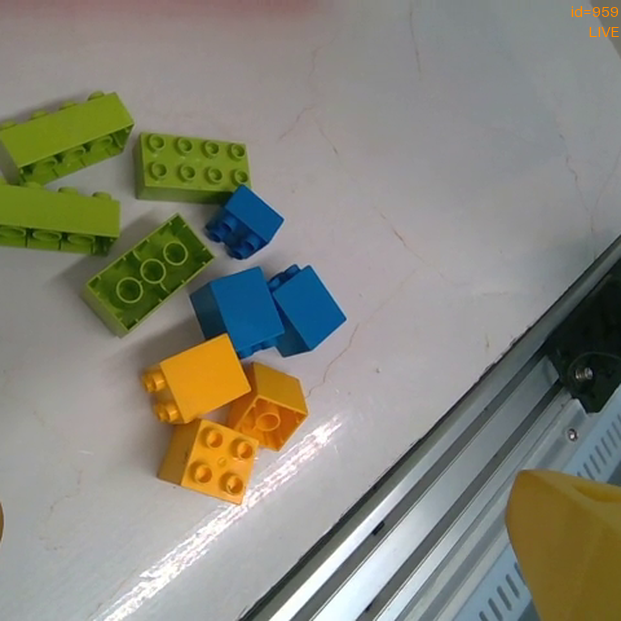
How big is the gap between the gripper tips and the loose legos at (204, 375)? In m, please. Around 0.154 m
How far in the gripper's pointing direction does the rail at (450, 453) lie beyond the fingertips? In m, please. Around 0.201 m
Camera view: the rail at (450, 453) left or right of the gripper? Right
